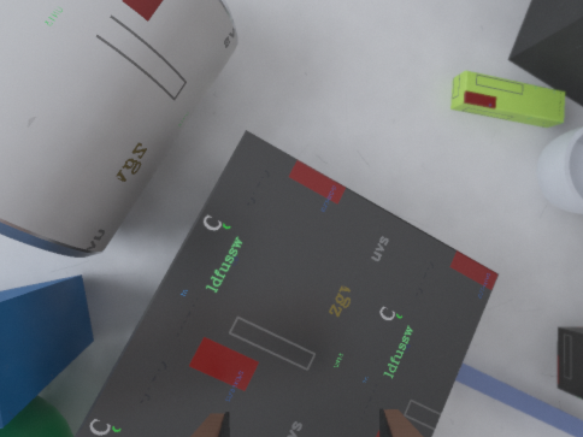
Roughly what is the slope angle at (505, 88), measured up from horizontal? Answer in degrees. 0°
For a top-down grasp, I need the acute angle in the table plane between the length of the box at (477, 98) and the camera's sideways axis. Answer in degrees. 6°
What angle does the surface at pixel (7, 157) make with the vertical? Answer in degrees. 79°
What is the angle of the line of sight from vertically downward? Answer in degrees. 12°
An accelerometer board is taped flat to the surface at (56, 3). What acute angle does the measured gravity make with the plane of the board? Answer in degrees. 77°
